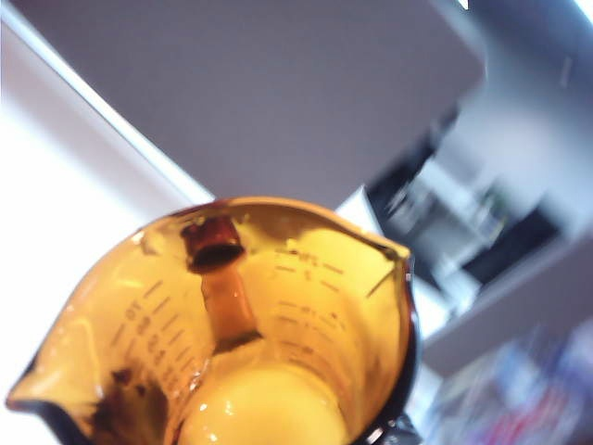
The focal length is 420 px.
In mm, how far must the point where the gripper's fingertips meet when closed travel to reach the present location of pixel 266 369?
22

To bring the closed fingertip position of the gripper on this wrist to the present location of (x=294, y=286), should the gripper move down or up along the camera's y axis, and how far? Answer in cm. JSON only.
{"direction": "up", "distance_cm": 2.2}

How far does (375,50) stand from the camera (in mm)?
392

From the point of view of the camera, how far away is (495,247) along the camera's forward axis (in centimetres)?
228.8

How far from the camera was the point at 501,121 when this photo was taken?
2.906m

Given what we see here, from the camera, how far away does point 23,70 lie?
456mm

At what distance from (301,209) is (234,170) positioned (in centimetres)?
39.1

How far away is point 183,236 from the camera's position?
0.083 m

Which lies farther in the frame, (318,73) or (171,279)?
(318,73)

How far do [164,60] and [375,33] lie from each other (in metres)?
0.212

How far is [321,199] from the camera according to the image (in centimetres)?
45.6

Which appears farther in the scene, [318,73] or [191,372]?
[318,73]

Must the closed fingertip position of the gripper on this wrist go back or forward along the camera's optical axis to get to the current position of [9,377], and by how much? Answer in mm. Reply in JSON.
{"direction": "forward", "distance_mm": 140}

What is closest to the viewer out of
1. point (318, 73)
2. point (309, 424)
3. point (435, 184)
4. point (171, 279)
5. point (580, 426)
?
point (171, 279)

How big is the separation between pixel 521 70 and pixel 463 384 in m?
3.095

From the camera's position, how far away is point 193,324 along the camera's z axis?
0.095m

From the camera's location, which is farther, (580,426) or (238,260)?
(580,426)

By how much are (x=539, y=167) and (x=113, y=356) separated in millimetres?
3309

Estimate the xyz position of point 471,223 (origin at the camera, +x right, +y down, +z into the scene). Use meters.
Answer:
(0.908, 0.015, 2.266)

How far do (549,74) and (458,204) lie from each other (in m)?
1.312

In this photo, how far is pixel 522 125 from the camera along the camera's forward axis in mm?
2910

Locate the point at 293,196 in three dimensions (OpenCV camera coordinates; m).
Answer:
(-0.009, -0.027, 0.461)

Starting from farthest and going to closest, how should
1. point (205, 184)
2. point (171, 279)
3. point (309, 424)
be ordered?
point (205, 184) > point (309, 424) > point (171, 279)

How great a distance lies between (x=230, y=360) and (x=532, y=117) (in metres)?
3.280

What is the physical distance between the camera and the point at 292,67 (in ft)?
1.346

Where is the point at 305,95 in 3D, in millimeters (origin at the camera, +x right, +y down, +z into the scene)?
(3, -124, 418)

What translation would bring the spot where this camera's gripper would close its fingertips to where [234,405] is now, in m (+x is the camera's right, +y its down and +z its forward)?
(-0.008, 0.011, 0.014)
